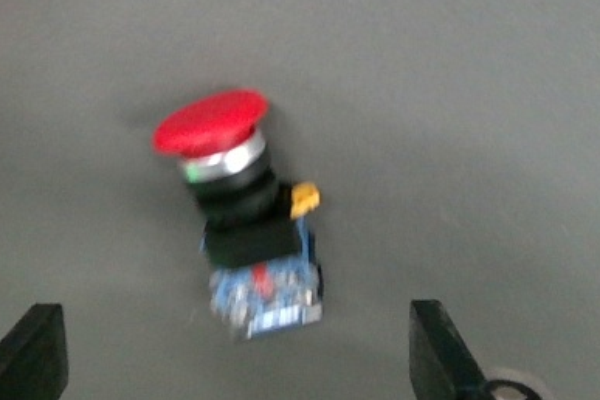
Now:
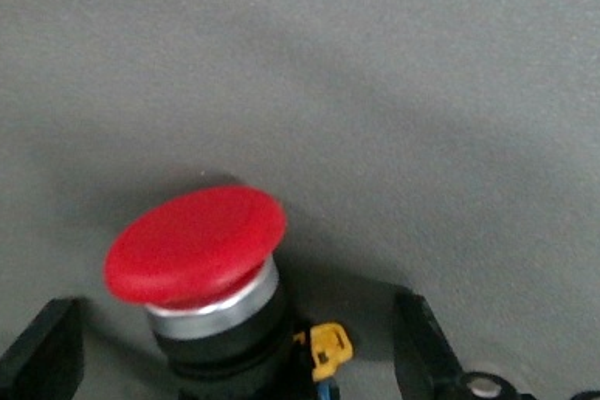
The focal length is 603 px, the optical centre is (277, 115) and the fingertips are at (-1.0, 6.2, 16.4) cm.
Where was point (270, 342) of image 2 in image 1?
[261, 183]
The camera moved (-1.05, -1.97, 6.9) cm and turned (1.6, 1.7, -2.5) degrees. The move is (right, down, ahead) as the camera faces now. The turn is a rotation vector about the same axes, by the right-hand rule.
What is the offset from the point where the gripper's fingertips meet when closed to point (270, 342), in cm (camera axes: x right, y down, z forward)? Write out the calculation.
In image 1: (261, 183)
Lens distortion: small
Without the rotation = (261, 183) rotated by (-1.6, -1.7, 2.5) degrees = (240, 199)
Disparity in y = 199 - 342 = -143 px
Pixels from centre = 199 - 115 = 84 px
Depth = (focal length × move down - pixels from centre × move ahead) / disparity = (603 × (-1.97) - 84 × 6.9) / (-143) = (-1187.91 - 579.6) / (-143) = -1767.51 / (-143) = 12.4 cm
Right of the camera = (x - centre x) × depth / focal length = (270 - 277) × 12.4 / 603 = -0.1 cm
Down from the camera = (y - centre y) × depth / focal length = (342 - 115) × 12.4 / 603 = 4.7 cm
From the fingertips = (right, down, depth) - fingertips = (-0.1, 4.7, 12.4) - (-1.0, 6.2, 16.4) = (0.9, -1.5, -4.0) cm
Between the fingers? no
